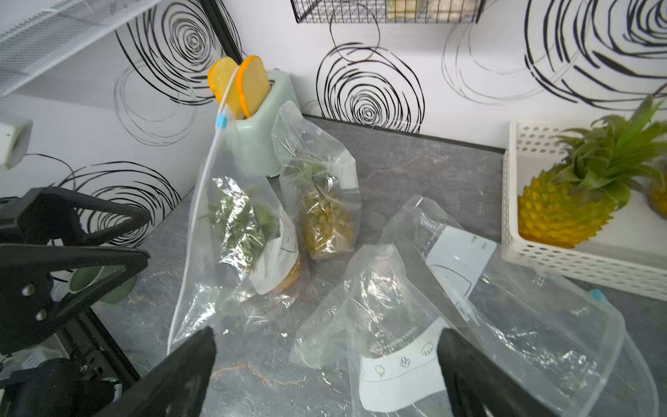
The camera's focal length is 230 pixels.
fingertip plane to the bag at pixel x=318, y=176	34.3 cm
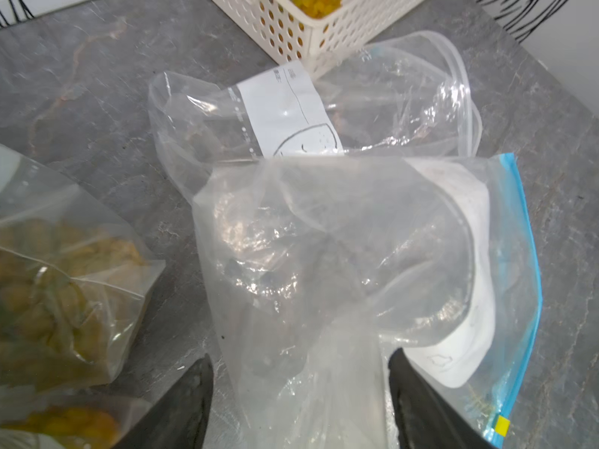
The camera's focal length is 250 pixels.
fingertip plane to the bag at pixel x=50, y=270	4.7 cm
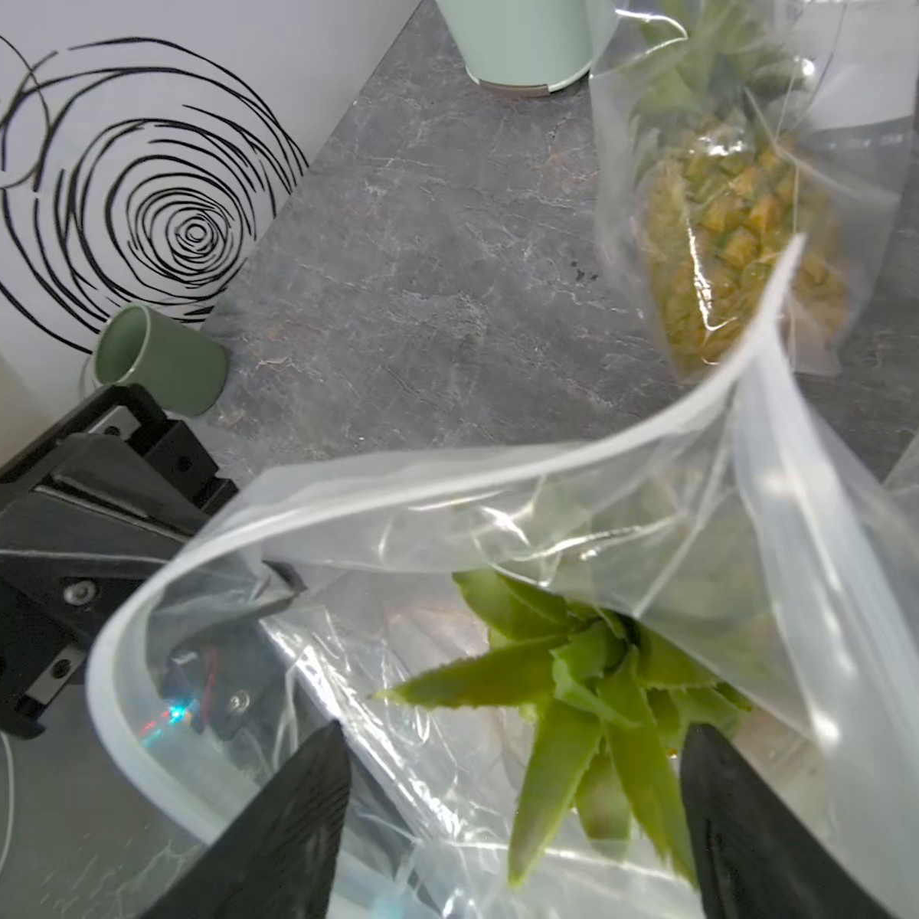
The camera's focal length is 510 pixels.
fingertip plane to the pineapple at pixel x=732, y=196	19.7 cm
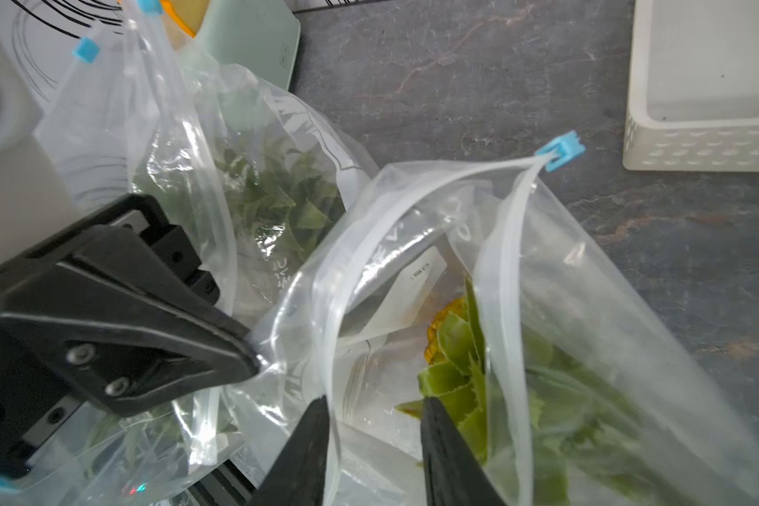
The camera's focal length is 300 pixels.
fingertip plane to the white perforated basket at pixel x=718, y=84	24.6 cm
